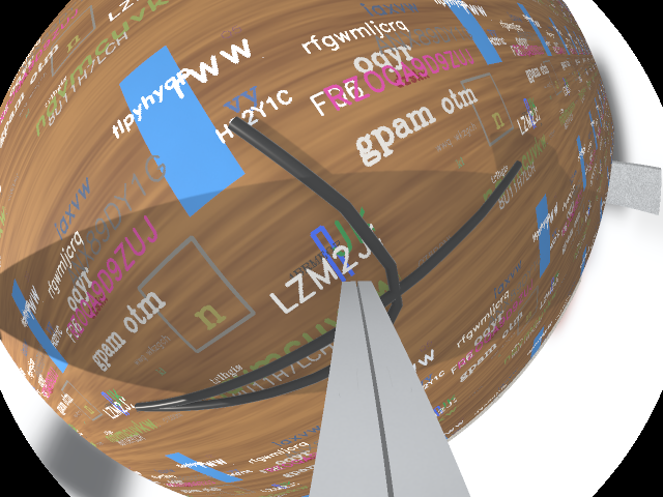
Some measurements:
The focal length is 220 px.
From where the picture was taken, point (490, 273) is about thirteen centimetres away.
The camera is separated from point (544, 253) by sixteen centimetres.
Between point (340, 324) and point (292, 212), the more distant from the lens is point (292, 212).
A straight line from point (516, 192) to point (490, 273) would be seven centimetres long.
